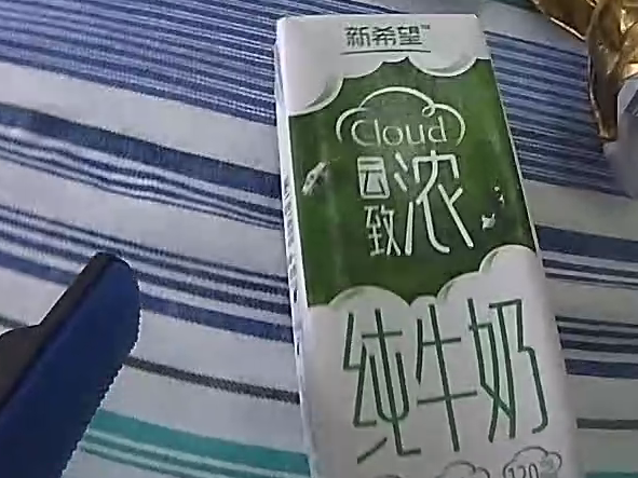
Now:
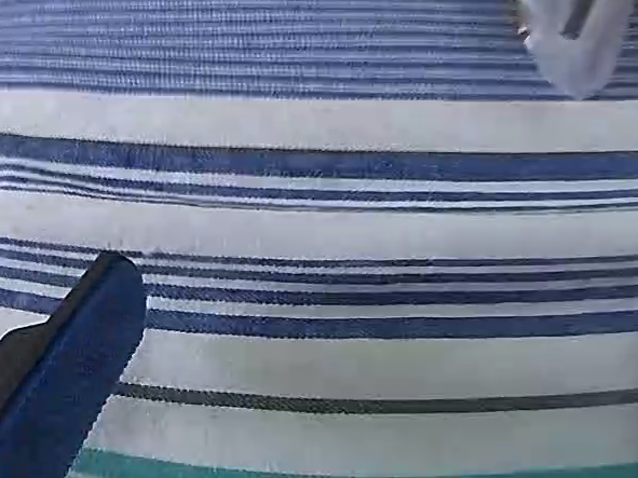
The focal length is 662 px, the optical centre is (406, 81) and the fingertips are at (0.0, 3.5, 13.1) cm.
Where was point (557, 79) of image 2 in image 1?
[624, 181]
